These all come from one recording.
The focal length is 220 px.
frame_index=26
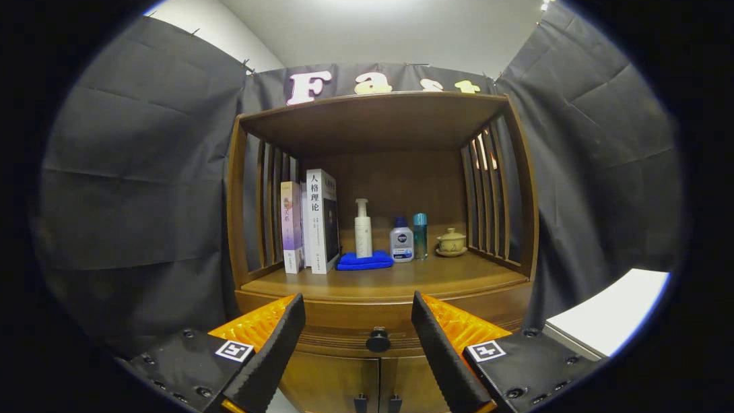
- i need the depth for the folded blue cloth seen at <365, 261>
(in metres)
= 0.505
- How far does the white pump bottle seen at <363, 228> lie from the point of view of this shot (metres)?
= 0.568
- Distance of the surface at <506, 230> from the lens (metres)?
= 0.394
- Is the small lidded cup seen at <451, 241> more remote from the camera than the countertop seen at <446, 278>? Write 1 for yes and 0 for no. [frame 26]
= 1
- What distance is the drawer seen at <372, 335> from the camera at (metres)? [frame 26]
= 0.282
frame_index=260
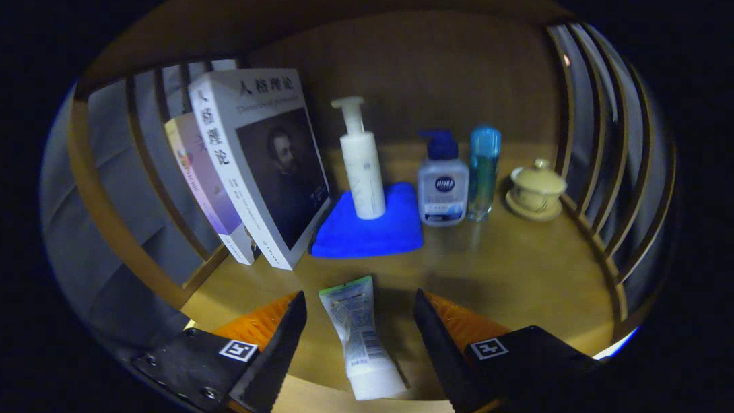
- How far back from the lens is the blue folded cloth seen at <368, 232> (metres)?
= 0.262
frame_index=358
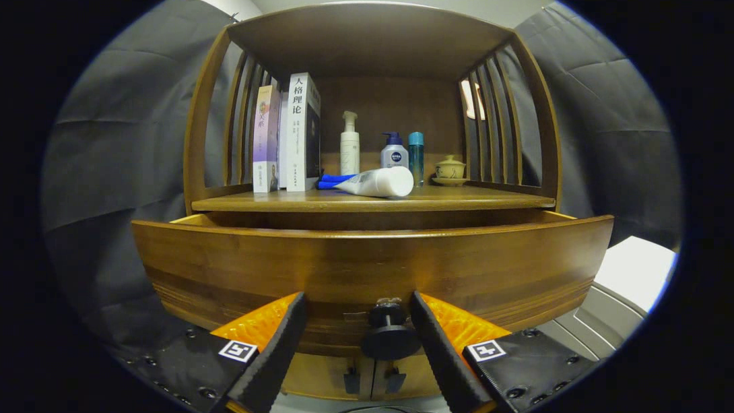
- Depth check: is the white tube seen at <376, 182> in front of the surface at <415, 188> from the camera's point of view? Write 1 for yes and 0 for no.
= 1
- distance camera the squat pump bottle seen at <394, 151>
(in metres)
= 0.463
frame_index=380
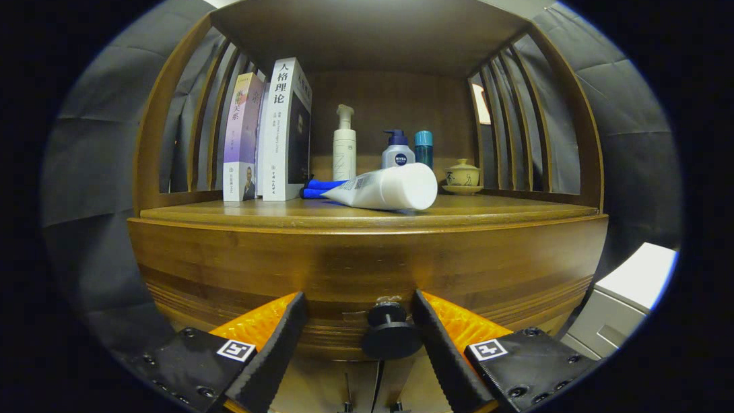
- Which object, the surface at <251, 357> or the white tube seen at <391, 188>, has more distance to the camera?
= white tube seen at <391, 188>
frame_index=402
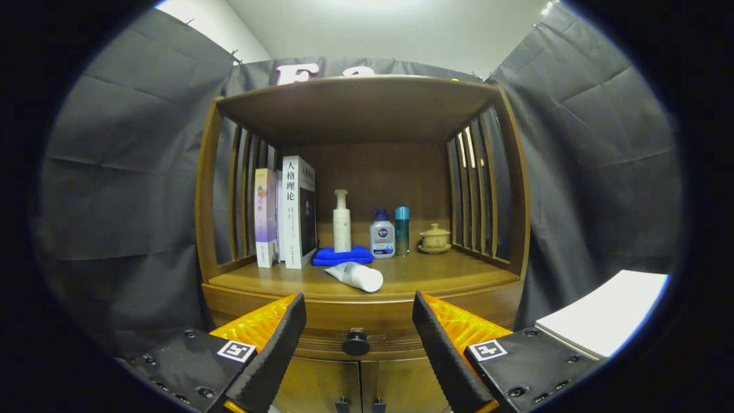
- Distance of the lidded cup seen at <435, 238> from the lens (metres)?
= 0.534
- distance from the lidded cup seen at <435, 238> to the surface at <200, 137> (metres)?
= 1.097
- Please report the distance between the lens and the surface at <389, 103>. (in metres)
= 0.408
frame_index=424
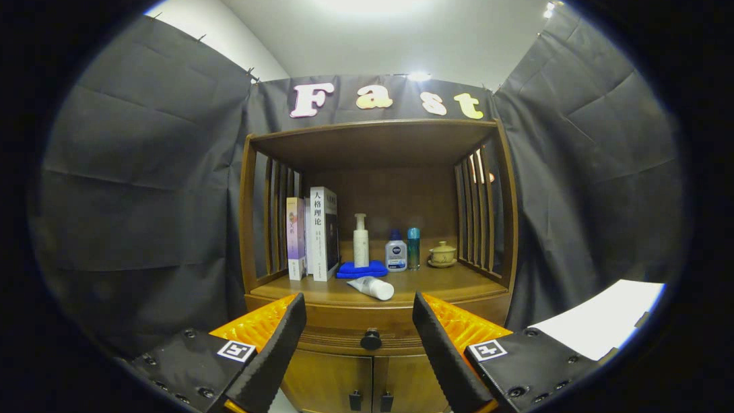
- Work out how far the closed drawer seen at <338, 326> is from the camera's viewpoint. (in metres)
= 0.355
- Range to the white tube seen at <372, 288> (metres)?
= 0.386
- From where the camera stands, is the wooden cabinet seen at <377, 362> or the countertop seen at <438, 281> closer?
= wooden cabinet
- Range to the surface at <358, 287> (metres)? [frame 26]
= 0.377
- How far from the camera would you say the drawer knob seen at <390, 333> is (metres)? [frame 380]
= 0.111
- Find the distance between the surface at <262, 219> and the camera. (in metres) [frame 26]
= 0.452
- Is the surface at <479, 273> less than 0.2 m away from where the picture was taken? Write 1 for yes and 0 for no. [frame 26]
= 0
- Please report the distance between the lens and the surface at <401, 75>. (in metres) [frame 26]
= 1.285
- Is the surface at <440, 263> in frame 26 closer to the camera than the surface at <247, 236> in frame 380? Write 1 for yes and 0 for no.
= 0
